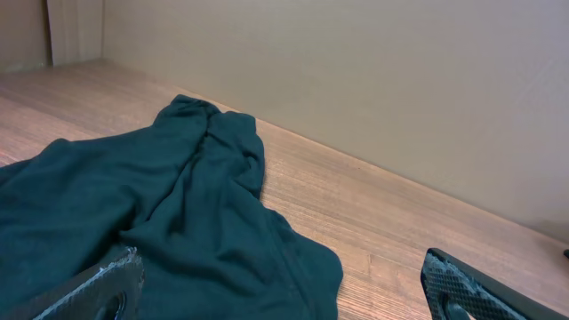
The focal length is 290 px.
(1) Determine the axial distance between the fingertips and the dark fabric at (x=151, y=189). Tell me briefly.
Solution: 19.1 centimetres from the fingertips.
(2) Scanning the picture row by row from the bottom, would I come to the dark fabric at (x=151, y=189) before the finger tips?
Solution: No.
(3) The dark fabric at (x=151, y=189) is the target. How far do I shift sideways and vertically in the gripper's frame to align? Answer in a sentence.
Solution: It's 14.2 centimetres to the left and 9.1 centimetres down.
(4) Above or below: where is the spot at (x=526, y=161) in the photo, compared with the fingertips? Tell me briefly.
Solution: In the photo, the spot at (x=526, y=161) is above the fingertips.
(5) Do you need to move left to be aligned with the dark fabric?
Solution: yes
